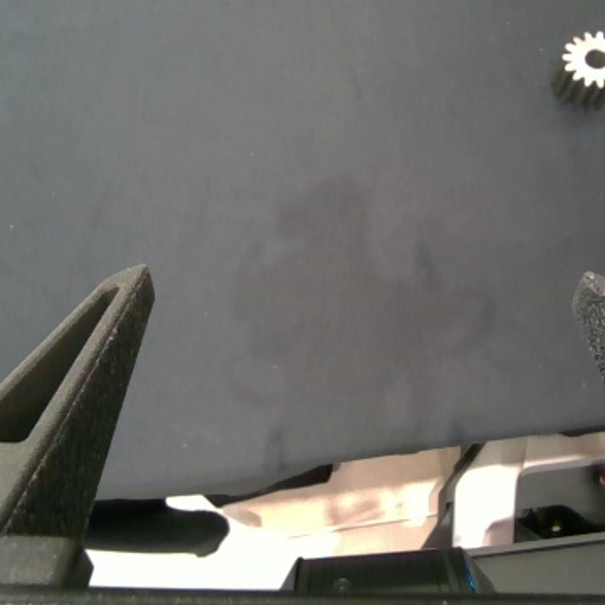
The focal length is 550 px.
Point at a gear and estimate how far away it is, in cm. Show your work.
Position in the image: (597, 56)
Edges: (584, 104), (604, 35)
Span in pixels = sqrt((604 - 584)**2 + (104 - 35)**2) = 72 px
True span ~ 4.5 cm
Depth = focal length * true span / span in pixels = 550 * 4.5 / 72 = 34.4 cm
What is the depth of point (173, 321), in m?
0.357
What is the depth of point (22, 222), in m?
0.381
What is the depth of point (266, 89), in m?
0.395
